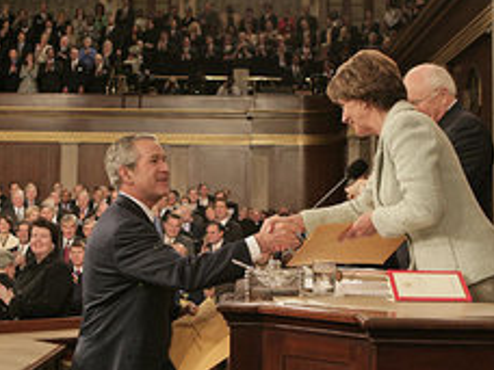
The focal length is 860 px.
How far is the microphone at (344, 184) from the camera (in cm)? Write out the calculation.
Opposite edges: (362, 157), (319, 206)
Physical size parallel to the image plane: about 22.2 cm
Size in pixels = sqrt((362 - 319)^2 + (206 - 157)^2) = 65 px
Depth = focal length * physical size / size in pixels = 860 * 22.2 / 65 = 293.7 cm
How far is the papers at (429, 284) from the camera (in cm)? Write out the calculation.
Opposite edges: (389, 285), (468, 286)
Physical size parallel to the image plane: about 18.7 cm
Size in pixels = sqrt((468 - 389)^2 + (286 - 285)^2) = 79 px
Depth = focal length * physical size / size in pixels = 860 * 18.7 / 79 = 203.6 cm
